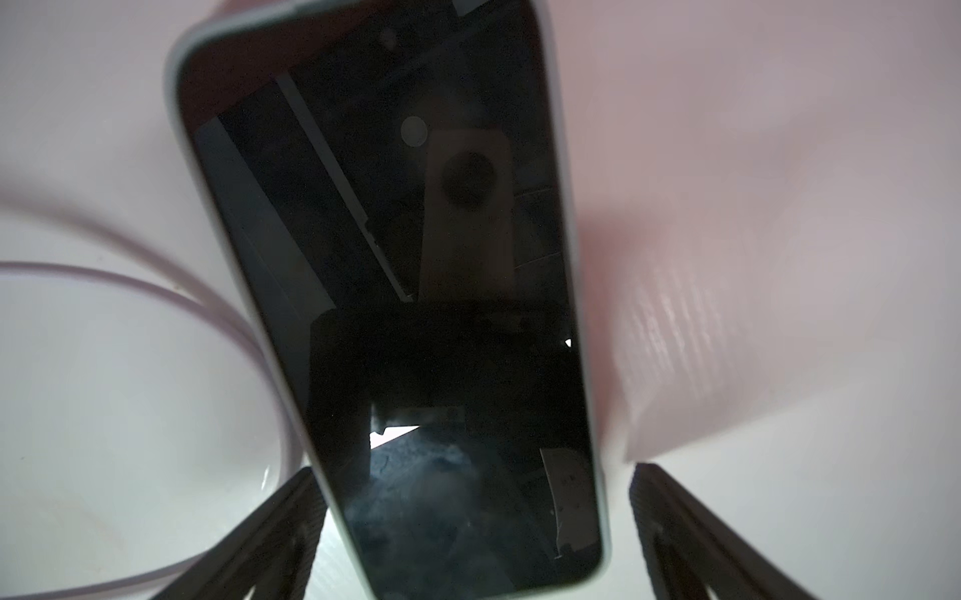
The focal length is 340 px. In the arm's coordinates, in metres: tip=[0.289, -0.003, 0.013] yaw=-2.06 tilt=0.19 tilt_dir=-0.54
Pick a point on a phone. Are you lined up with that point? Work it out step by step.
Phone: pixel (365, 119)
Where the gripper would land: (476, 487)
Error right in the picture: about -0.023 m
Error up in the picture: about 0.088 m
Picture right, in the arm's axes = (cos(yaw), sin(yaw)) = (cos(-2.06), sin(-2.06)) = (-0.470, -0.883)
Picture up, in the arm's axes = (-sin(yaw), cos(yaw)) = (0.883, -0.470)
Move = error right * picture right + error up * picture up = -0.023 * (-0.470, -0.883) + 0.088 * (0.883, -0.470) = (0.089, -0.021) m
Goal = tip + move = (0.289, -0.003) + (0.089, -0.021) = (0.378, -0.024) m
Distance to move = sqrt(0.089^2 + (-0.021)^2) = 0.091 m
Lined up (within 0.02 m)? 0.091 >= 0.02, so no
